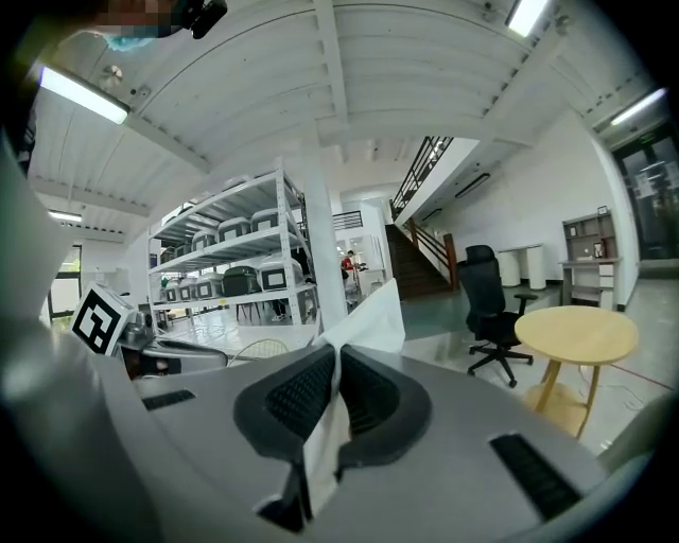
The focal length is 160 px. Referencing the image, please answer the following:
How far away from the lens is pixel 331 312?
1.399 metres

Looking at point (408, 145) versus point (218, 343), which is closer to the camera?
point (218, 343)

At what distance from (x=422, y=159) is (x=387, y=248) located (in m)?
2.884

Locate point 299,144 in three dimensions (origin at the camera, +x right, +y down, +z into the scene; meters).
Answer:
(-0.468, -1.423, 1.546)

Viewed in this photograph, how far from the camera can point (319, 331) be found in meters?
1.386

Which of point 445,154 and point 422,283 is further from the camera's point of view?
point 422,283

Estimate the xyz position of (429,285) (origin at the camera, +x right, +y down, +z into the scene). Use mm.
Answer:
(2060, 409, 3430)

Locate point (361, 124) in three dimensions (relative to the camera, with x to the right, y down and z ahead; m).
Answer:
(0.233, -1.608, 1.427)

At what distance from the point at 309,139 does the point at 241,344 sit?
2.143m

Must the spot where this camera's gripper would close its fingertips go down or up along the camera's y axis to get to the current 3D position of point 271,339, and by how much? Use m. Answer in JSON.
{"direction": "down", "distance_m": 0.412}

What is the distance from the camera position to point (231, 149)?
5.126 feet

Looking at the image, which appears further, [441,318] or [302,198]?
[441,318]

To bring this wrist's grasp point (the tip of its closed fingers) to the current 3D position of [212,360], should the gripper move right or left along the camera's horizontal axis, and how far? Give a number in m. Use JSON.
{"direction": "left", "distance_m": 0.144}

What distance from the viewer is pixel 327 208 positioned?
56.51 inches

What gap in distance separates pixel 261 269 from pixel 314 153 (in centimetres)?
130.6

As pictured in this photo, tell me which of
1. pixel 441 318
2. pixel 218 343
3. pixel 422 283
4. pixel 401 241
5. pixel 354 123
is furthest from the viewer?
pixel 401 241

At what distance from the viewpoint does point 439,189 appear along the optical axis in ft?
10.270

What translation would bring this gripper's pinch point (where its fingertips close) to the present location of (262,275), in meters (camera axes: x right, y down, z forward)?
(-0.581, 0.000, 1.033)

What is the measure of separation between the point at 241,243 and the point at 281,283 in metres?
0.417

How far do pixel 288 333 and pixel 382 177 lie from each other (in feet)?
26.112

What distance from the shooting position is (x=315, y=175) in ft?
4.766

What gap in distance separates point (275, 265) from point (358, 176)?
7.548 m

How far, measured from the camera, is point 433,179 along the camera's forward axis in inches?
121.72

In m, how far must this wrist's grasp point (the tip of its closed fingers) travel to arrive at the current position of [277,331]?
1.586

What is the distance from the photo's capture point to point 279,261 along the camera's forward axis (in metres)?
1.142

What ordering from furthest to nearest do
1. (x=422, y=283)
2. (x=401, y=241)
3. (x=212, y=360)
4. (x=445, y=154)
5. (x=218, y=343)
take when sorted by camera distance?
(x=401, y=241), (x=422, y=283), (x=445, y=154), (x=218, y=343), (x=212, y=360)

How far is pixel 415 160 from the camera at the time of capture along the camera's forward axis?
12.856ft
